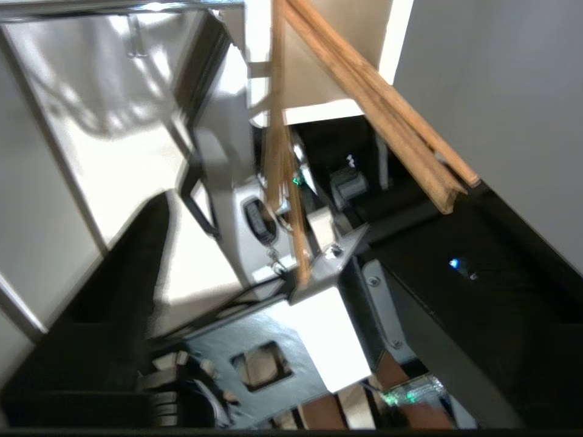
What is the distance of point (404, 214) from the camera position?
431 mm

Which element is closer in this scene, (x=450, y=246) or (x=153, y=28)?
(x=450, y=246)

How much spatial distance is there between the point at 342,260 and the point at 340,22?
244mm

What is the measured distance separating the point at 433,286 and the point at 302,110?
0.20m

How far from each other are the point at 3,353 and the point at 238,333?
25.3 cm

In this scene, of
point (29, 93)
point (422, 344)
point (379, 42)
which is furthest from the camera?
point (29, 93)

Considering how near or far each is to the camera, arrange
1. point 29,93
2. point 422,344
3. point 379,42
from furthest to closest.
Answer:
point 29,93 > point 422,344 > point 379,42

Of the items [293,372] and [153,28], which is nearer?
[293,372]

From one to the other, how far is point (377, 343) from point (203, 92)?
1.374 ft

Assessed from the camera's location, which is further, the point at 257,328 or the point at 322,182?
the point at 322,182

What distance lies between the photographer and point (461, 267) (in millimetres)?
343

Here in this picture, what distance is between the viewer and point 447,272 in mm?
344

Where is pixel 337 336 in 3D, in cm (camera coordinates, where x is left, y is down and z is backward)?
(-4.7, 12.3, -41.6)

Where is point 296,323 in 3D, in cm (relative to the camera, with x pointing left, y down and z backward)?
(-0.3, 10.7, -40.4)

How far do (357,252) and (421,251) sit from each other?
0.06 meters

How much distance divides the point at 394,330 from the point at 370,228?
10.8cm

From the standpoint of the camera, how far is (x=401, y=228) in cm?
41.2

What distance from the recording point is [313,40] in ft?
0.67

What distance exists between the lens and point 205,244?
1.10m

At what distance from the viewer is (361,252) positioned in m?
0.41

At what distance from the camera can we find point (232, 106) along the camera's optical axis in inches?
22.99

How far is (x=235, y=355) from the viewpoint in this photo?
41.2 cm

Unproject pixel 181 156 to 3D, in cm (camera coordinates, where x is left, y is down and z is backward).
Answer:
(25.6, -14.1, -90.7)
